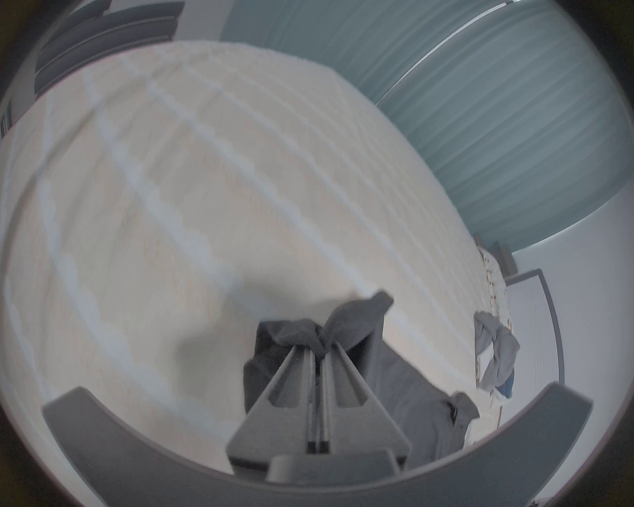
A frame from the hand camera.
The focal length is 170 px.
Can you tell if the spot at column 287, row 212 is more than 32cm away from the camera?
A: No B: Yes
A
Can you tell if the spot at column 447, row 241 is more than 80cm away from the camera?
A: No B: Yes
A
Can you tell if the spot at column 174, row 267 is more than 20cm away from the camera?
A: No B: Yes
A
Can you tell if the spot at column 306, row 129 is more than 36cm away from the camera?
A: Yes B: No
B
